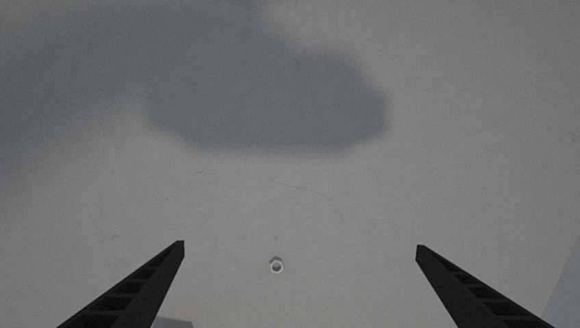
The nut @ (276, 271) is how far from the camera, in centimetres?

Looks like 27.5 cm.

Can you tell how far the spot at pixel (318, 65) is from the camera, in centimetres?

It's 31.5 cm away.

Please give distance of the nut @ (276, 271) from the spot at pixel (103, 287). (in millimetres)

It comes to 133 mm.

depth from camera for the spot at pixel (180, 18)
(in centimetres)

Somewhere near 31.8 cm.

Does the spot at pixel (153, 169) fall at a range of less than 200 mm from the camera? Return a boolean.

False

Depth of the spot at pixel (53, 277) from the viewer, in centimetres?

About 27.4 cm.

